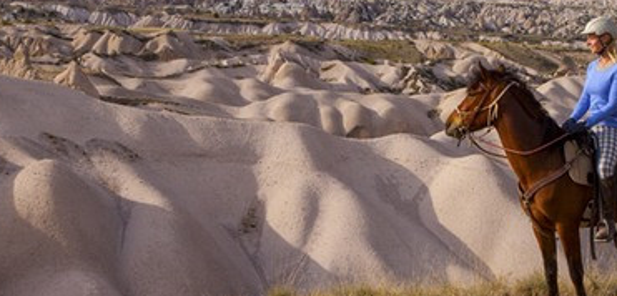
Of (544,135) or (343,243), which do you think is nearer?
(544,135)

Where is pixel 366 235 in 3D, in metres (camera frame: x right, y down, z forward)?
(1.92, 2.87, 29.13)

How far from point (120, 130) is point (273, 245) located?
712 cm

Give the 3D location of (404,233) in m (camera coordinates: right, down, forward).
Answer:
(3.33, 2.94, 30.39)

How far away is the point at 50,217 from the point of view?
24364 mm

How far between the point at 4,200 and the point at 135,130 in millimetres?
7483

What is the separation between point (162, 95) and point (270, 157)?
3325cm

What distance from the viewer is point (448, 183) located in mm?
32988

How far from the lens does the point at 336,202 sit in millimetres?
30465

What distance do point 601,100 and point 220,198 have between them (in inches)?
894

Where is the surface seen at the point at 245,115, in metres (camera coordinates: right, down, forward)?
(-3.78, -1.97, 53.75)

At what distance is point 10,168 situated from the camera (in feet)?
90.6

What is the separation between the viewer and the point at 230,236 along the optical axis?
29.6 meters

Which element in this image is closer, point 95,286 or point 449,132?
point 449,132

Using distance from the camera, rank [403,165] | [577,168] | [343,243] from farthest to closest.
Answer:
1. [403,165]
2. [343,243]
3. [577,168]

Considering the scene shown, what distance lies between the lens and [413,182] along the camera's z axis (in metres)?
33.7

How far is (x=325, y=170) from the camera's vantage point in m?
32.6

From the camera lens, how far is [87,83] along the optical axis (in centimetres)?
5137

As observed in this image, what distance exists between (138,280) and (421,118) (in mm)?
37848

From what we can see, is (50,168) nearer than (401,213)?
Yes

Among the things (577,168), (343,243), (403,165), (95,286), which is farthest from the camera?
(403,165)

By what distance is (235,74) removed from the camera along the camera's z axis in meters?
78.3

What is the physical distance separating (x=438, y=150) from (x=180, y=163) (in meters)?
11.0
